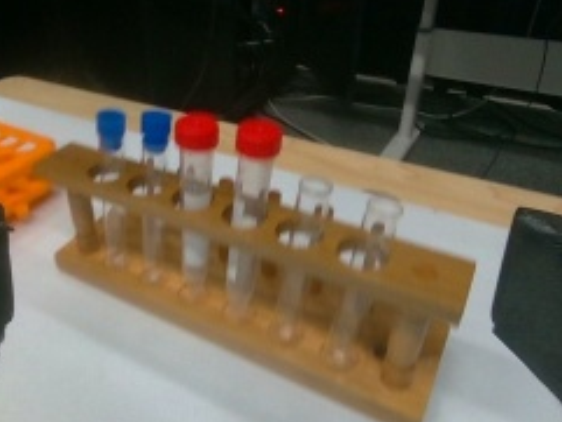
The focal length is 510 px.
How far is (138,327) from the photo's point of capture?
298mm

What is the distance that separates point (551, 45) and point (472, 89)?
59.5 centimetres

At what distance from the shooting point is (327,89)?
1.922m

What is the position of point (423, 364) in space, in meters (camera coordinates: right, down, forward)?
(0.070, 0.078, 0.275)

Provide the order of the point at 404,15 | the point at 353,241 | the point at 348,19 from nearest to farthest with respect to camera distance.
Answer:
the point at 353,241, the point at 348,19, the point at 404,15

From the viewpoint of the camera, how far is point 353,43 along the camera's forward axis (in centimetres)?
166.3

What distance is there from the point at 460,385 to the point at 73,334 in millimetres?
217

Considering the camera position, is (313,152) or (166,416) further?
(313,152)

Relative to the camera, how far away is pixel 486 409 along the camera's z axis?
0.274 m

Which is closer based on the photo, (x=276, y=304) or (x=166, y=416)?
(x=166, y=416)

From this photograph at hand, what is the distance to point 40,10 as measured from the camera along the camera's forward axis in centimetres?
148.8

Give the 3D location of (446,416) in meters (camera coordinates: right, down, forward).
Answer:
(0.080, 0.101, 0.269)

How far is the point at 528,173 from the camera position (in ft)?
5.598

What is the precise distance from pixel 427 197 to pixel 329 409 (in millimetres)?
252

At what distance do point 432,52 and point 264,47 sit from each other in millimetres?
612

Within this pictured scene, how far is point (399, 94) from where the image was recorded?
7.251 feet

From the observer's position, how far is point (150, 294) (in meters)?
0.301

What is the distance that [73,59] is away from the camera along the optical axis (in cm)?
159.1

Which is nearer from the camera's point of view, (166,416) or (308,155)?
(166,416)

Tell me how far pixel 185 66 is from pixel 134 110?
43.14 inches

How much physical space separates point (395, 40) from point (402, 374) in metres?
2.115

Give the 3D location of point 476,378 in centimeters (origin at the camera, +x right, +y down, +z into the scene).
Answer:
(10.1, 8.8, 28.9)

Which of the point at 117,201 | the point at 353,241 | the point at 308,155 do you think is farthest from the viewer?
the point at 308,155
